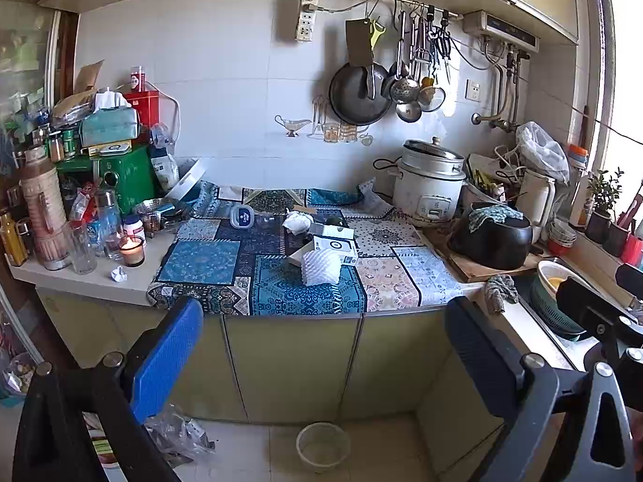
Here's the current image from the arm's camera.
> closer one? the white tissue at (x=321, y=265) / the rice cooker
Comparing the white tissue at (x=321, y=265) with the rice cooker, the nearer to the camera is the white tissue.
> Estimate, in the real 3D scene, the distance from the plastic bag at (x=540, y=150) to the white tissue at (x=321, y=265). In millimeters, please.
The estimated distance from the white tissue at (x=321, y=265) to the plastic bag at (x=540, y=150) is 820mm.
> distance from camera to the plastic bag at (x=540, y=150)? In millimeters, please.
In this image, the depth of the plastic bag at (x=540, y=150) is roughly 760mm.
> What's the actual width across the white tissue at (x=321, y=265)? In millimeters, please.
The width across the white tissue at (x=321, y=265) works out to 89mm.
